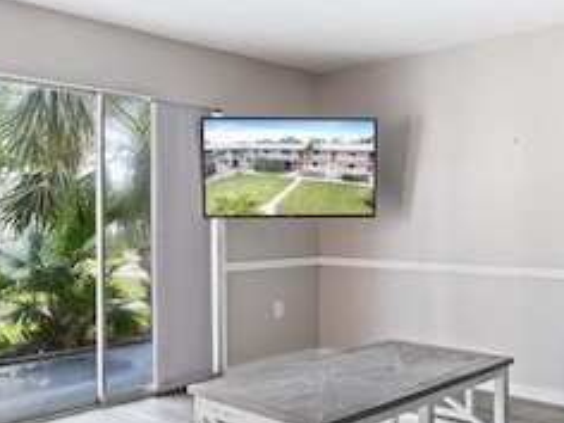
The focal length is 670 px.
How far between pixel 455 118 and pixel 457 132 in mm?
104

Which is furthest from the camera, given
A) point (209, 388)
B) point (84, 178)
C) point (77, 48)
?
point (84, 178)

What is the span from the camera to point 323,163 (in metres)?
4.71

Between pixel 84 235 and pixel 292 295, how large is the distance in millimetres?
1638

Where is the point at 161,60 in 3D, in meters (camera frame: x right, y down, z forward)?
(-0.78, -1.01, 4.63)

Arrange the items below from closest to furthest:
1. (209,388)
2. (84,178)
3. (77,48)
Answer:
1. (209,388)
2. (77,48)
3. (84,178)

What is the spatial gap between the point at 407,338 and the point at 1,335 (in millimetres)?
3037

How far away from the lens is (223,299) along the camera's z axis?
491cm

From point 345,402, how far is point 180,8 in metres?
2.55

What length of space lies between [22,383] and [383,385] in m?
3.17

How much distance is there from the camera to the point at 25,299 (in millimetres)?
5270

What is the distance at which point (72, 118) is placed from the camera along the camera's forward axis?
4.94m

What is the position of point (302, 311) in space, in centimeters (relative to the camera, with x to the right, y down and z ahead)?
(19, 82, 544)

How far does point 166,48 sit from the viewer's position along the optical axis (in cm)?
466

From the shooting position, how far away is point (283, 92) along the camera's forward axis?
5.36 m

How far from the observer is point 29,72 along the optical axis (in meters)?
4.03

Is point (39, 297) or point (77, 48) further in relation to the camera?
point (39, 297)

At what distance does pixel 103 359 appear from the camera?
4380 millimetres

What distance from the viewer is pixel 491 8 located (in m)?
3.75

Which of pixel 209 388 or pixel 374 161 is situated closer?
pixel 209 388

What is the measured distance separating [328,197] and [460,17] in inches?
59.8

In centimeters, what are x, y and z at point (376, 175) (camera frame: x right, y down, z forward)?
(70, -26, 479)
